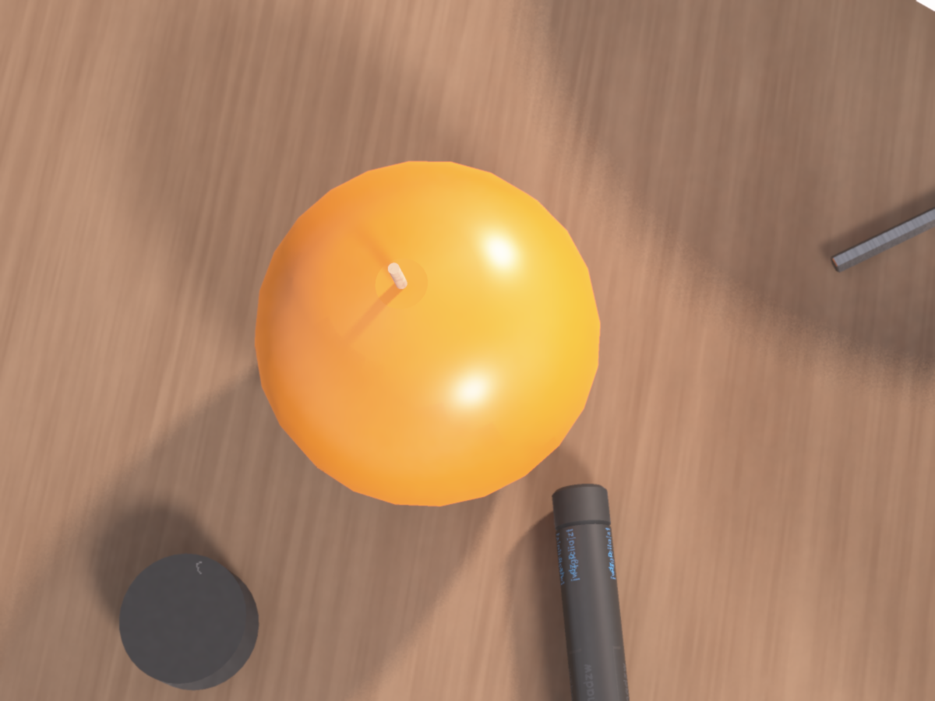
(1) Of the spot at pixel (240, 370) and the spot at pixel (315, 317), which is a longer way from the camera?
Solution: the spot at pixel (240, 370)
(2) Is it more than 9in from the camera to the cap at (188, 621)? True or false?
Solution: true
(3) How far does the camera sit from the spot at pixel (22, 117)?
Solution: 21.0in
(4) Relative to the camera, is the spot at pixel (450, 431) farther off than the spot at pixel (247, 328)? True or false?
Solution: false
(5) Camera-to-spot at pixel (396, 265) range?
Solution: 16.3in
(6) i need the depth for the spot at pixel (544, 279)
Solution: 17.0in
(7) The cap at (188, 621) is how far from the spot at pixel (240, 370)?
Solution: 2.7in
